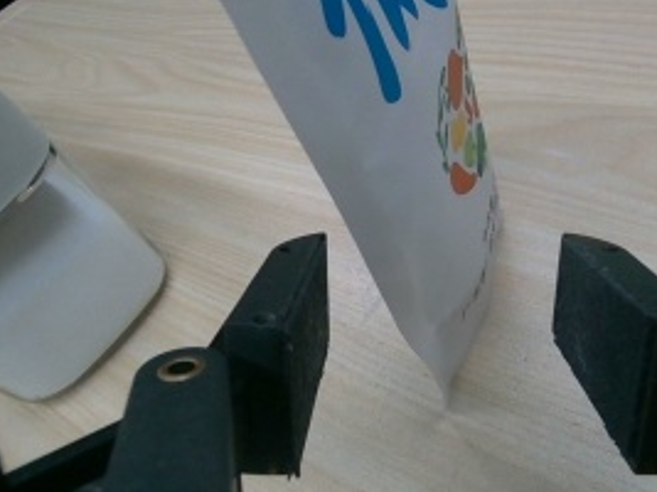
the spot at pixel (318, 20) compared to the spot at pixel (461, 456), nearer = the spot at pixel (318, 20)
the spot at pixel (552, 70) z-depth = 9 inches
camera range to the spot at pixel (456, 345) = 6 inches
